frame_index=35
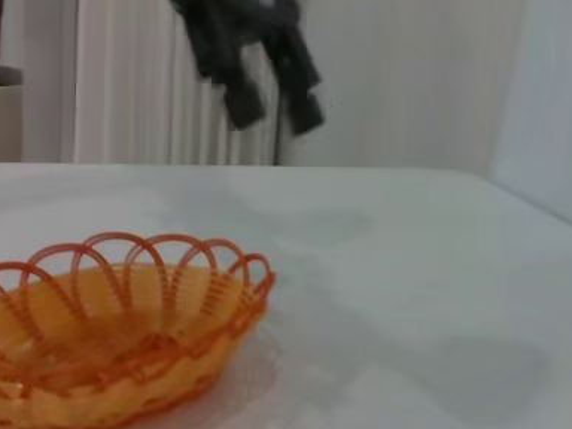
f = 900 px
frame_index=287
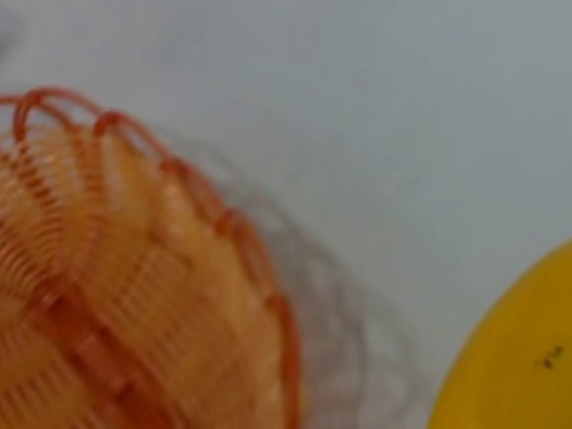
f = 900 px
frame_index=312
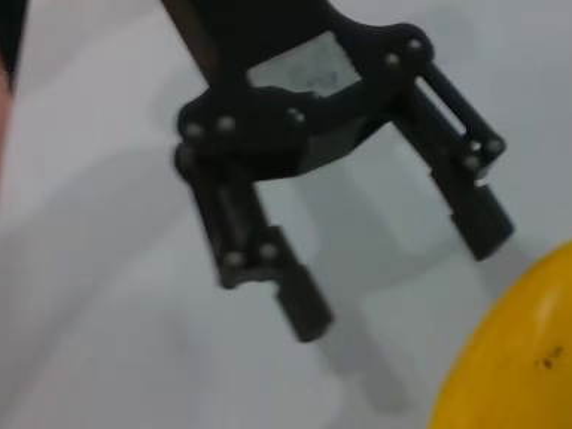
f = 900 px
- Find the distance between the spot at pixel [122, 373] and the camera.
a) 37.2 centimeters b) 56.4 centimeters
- a
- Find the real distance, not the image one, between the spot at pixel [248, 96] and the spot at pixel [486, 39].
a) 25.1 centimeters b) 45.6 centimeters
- a
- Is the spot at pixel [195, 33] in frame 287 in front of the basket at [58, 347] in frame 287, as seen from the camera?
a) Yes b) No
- b
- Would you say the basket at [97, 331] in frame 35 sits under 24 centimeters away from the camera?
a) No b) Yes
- a
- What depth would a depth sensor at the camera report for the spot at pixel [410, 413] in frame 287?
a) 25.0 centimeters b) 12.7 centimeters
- a
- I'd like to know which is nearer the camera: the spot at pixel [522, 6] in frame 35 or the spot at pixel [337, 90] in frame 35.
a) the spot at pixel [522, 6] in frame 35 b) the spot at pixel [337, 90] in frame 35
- a
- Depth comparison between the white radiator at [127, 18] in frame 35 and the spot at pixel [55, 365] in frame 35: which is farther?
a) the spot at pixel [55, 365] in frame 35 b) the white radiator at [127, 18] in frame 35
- b
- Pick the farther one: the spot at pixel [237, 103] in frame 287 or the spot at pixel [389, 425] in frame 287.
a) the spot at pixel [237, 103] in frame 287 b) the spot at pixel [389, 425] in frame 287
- a
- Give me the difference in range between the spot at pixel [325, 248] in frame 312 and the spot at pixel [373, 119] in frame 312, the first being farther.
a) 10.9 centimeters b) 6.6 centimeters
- a
